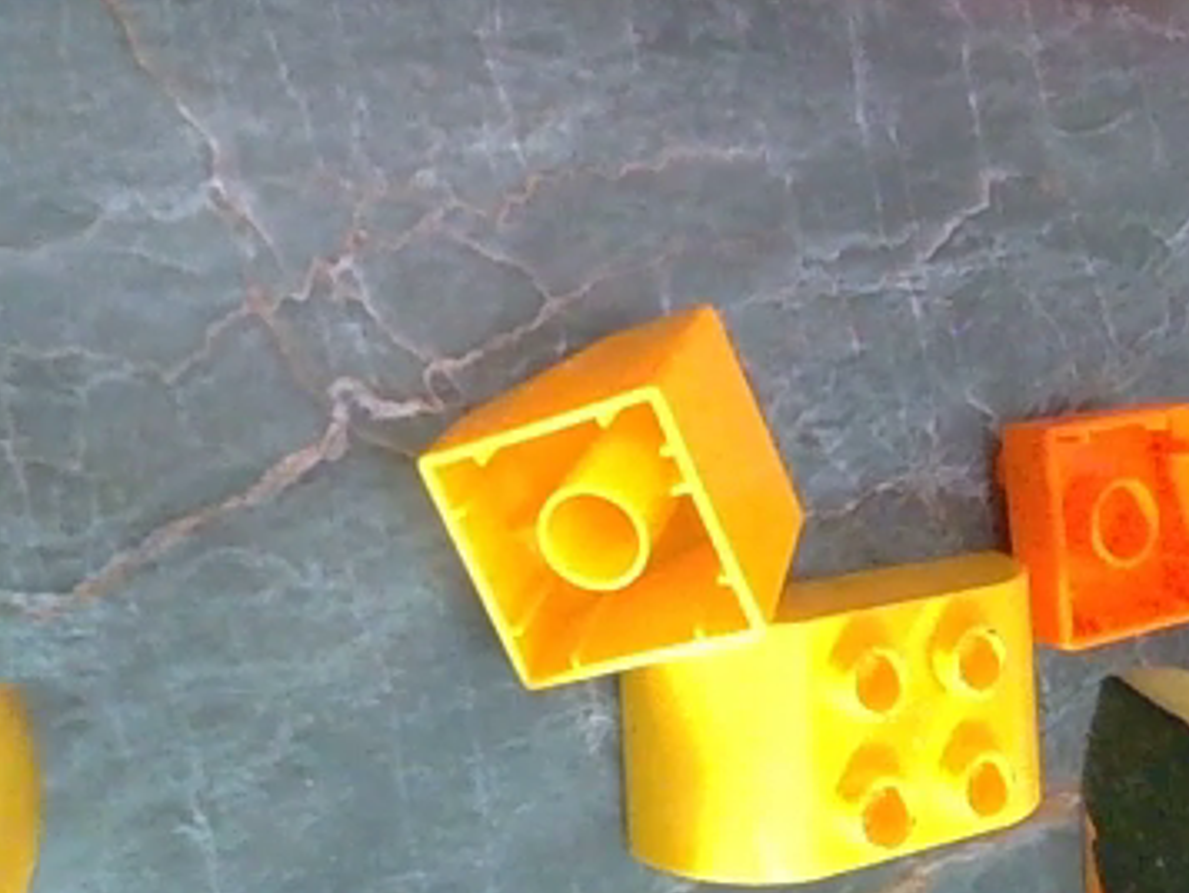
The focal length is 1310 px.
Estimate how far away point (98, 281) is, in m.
0.15
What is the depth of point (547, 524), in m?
0.15
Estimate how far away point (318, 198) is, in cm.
15.8
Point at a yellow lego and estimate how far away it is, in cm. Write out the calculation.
Pixel: (614, 504)
Edge pixels: (472, 576), (772, 447)
Size in pixels = sqrt((772 - 472)^2 + (576 - 447)^2) = 327 px
Actual size: about 4.0 cm
Depth = focal length * actual size / size in pixels = 1310 * 4.0 / 327 = 16.0 cm
